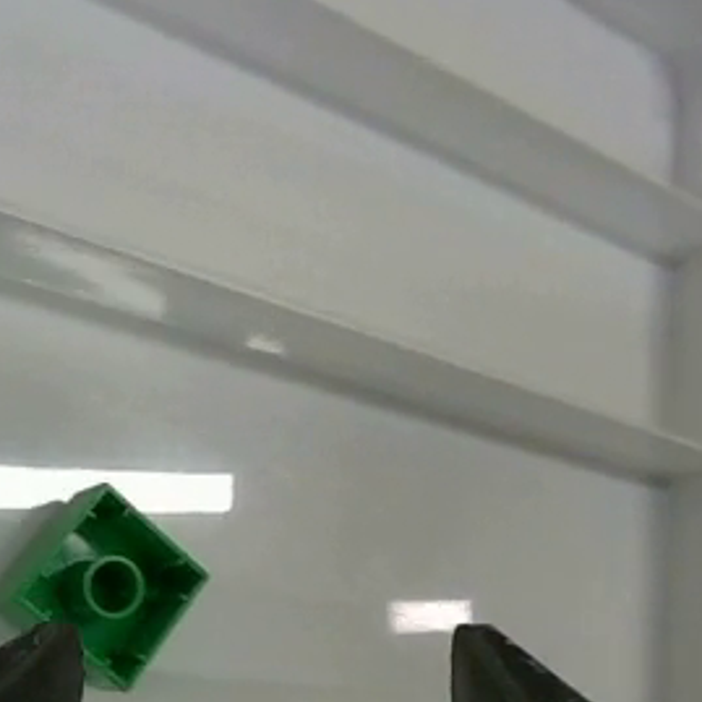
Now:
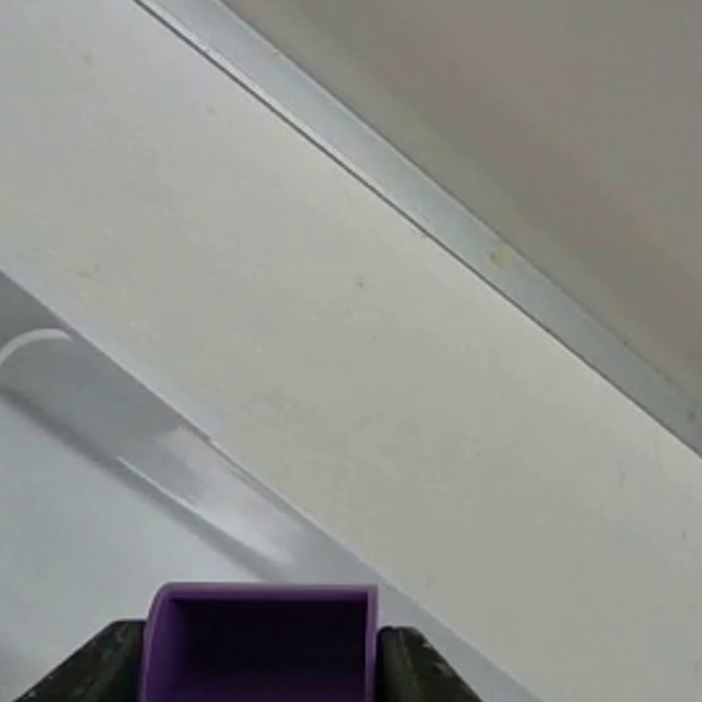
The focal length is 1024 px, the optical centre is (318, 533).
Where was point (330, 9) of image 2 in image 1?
out of view
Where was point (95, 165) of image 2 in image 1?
out of view
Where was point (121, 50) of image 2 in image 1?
out of view
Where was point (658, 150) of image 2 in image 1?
out of view
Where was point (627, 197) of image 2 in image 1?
out of view
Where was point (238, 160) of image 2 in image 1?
out of view
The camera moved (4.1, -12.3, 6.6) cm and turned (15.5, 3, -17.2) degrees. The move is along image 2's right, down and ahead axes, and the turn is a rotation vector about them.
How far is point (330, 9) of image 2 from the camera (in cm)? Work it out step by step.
In image 1: out of view, so can't triangulate
Depth by eye ≈ 29.3 cm
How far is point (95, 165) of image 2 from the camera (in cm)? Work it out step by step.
In image 1: out of view, so can't triangulate
Depth by eye ≈ 25.9 cm
